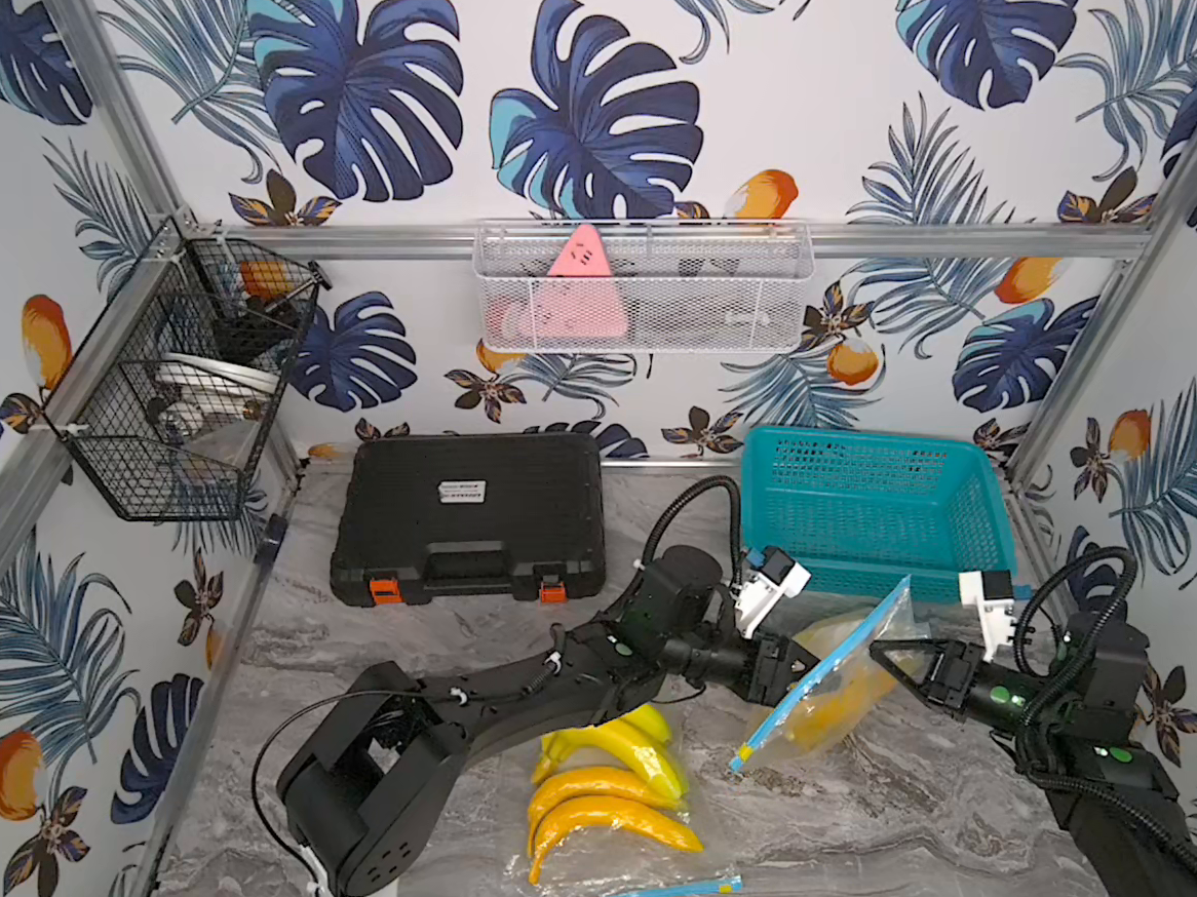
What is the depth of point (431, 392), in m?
1.177
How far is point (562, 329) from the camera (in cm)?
91.7
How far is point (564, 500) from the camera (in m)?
1.094
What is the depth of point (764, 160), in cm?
88.5
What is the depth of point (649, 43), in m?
0.797
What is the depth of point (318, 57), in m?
0.805
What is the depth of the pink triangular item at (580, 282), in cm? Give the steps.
True size ~ 12.8 cm
Endpoints: (580, 226), (580, 337)
Size in the image = 337 - 226 = 111 px
Focal length ~ 770 px
Distance from the camera = focal length * true size / size in the image = 770 * 12.8 / 111 = 88.8 cm
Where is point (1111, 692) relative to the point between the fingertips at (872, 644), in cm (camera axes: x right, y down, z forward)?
13.9, 2.0, -15.9
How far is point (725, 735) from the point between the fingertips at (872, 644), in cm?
25.5
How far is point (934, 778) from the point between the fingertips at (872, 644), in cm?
25.9
